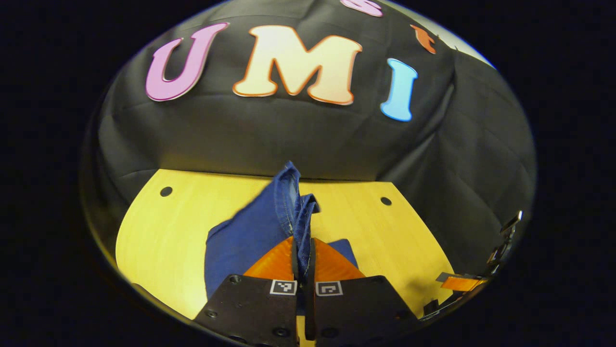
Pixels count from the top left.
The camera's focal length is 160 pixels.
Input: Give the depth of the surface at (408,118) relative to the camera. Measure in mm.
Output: roughly 441 millimeters
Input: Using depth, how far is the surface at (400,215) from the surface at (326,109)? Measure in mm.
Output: roughly 478 millimeters
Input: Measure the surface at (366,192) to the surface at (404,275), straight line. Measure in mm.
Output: roughly 397 millimeters
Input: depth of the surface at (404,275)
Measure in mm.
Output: roughly 261 millimeters
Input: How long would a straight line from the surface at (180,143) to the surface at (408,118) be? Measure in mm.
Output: roughly 813 millimeters
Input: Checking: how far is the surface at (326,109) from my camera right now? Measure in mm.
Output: roughly 395 millimeters
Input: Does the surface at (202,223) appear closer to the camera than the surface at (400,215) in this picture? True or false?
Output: true
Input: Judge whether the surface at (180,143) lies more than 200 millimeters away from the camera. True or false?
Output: true
